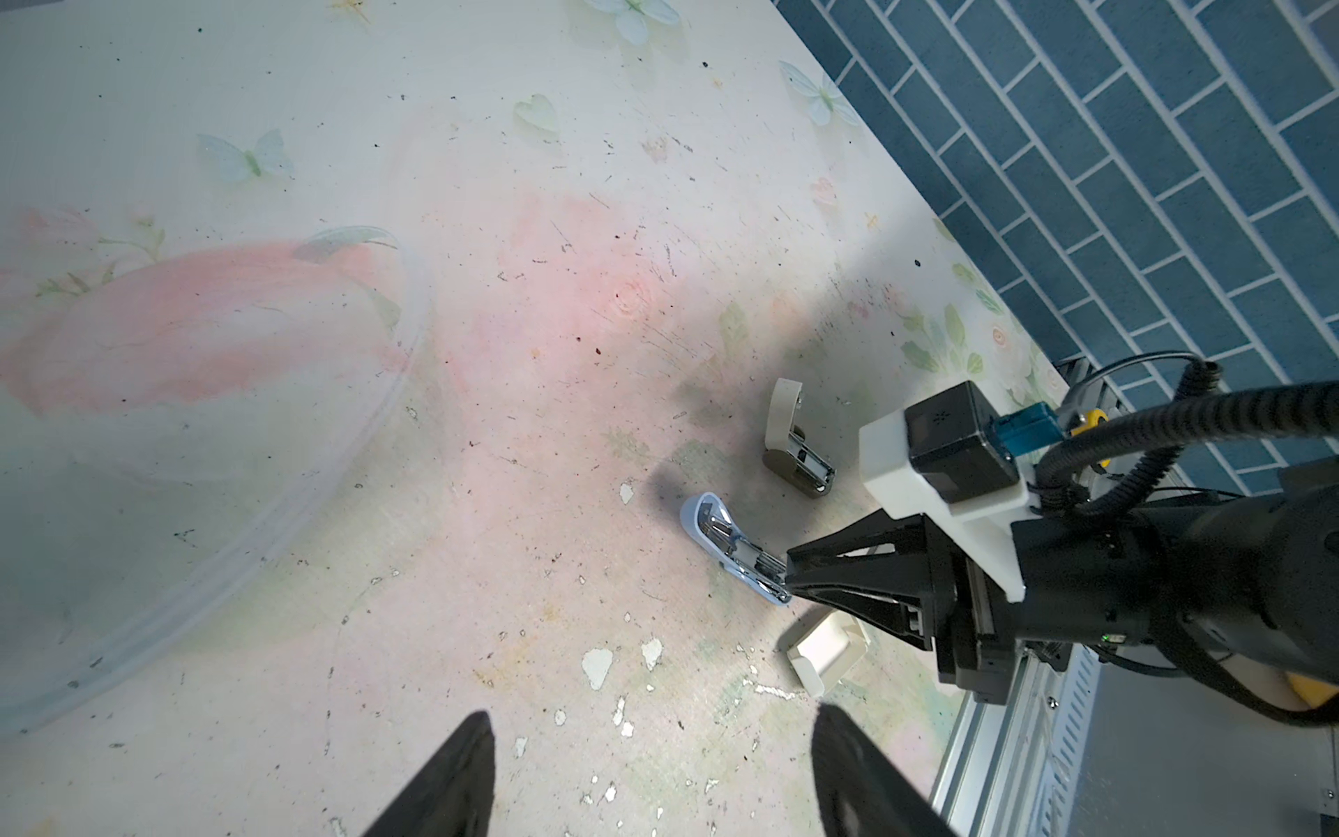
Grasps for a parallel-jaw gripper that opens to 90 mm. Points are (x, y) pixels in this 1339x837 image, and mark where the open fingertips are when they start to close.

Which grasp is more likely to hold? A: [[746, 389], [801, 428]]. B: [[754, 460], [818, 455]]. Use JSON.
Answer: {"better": "A", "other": "finger_hits_object"}

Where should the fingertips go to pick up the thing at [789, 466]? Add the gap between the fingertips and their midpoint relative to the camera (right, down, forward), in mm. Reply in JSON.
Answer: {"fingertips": [[774, 492], [799, 425]], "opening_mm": 63, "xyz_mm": [105, 2, 363]}

